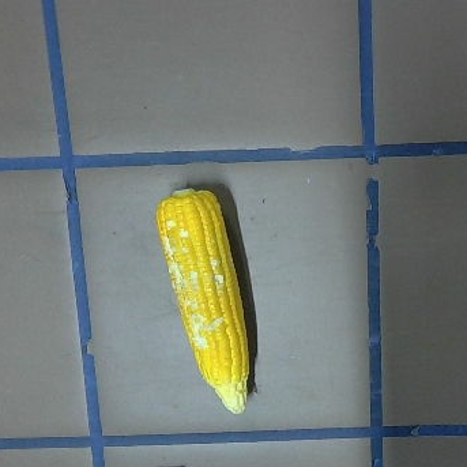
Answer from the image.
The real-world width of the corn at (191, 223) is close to 5 cm.
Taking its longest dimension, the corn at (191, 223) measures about 18 cm.
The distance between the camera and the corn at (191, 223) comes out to 46 cm.
